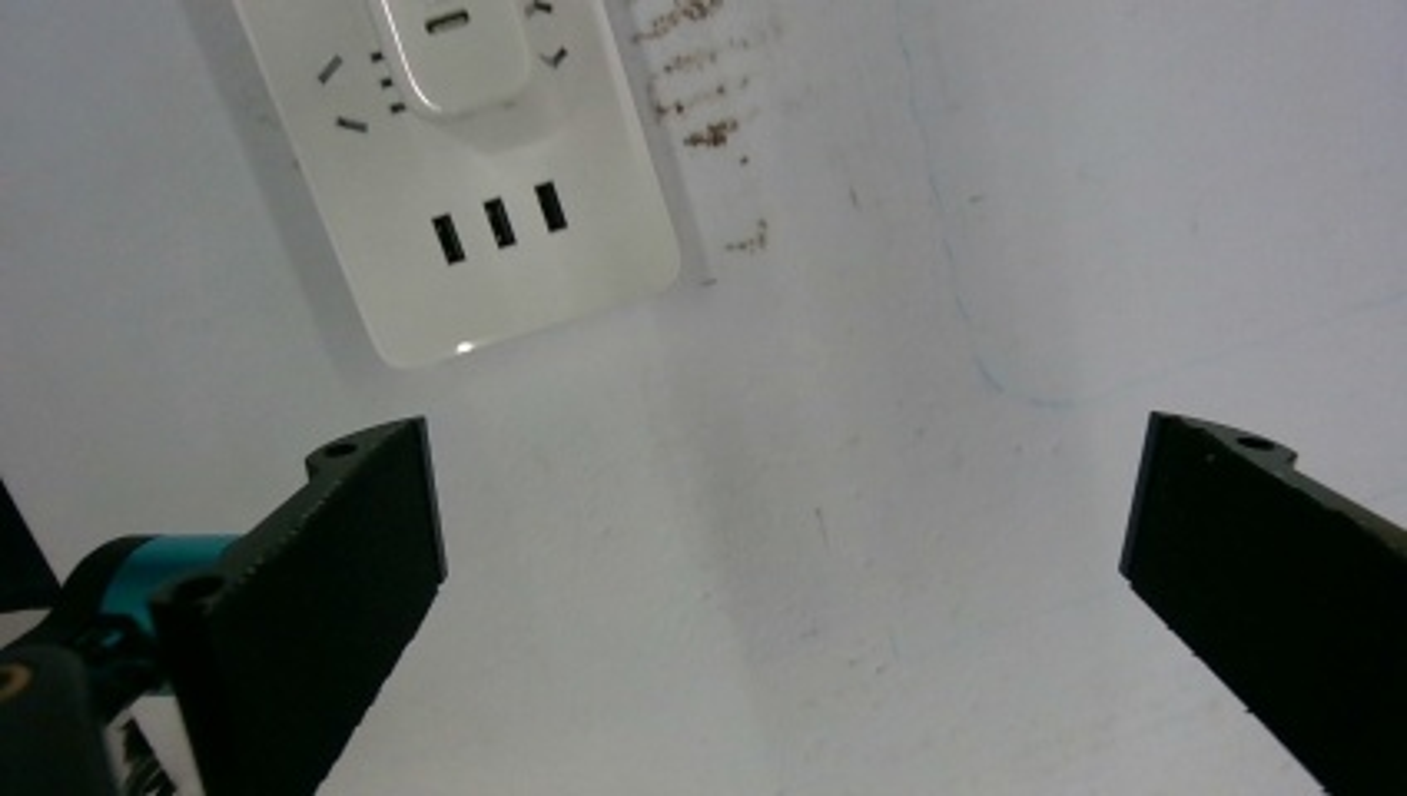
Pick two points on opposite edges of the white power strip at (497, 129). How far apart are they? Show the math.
Real span ≈ 8.5 cm
Edges: (313, 189), (629, 88)
Span in pixels = sqrt((629 - 313)^2 + (189 - 88)^2) = 332 px
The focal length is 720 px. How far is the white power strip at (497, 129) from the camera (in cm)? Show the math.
Distance = focal length * real span / span in pixels = 720 * 8.5 / 332 = 18.4 cm
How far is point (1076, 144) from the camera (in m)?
0.223
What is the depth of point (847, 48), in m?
0.213
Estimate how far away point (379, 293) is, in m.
0.189
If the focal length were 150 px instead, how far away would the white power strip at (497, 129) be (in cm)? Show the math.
Distance = focal length * real span / span in pixels = 150 * 8.5 / 332 = 3.8 cm
